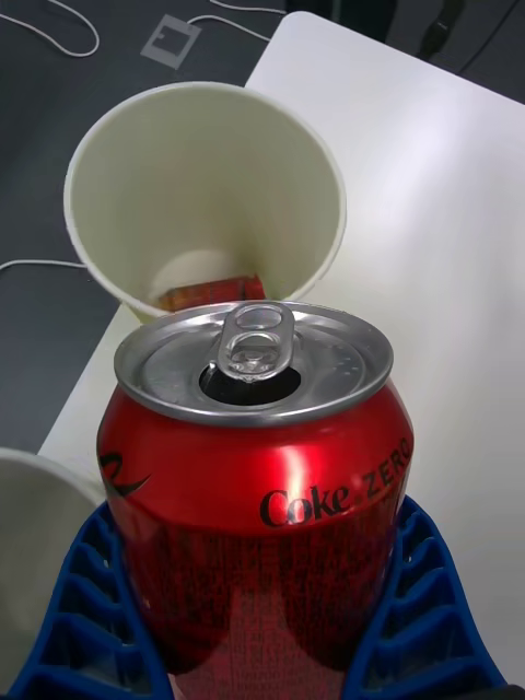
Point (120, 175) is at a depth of 36.7 centimetres.
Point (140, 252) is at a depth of 45.1 centimetres.
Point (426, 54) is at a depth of 103.1 centimetres.
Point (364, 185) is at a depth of 62.4 centimetres.
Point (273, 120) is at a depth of 35.5 centimetres.
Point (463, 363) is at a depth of 56.3 centimetres.
